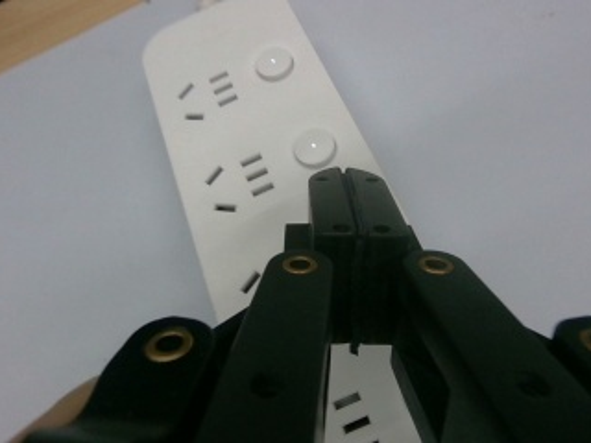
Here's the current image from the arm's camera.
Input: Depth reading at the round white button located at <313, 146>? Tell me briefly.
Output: The z-distance from the camera to the round white button located at <313, 146> is 14.5 centimetres.
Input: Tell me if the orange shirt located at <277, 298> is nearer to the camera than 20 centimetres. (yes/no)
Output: I can't see the orange shirt here.
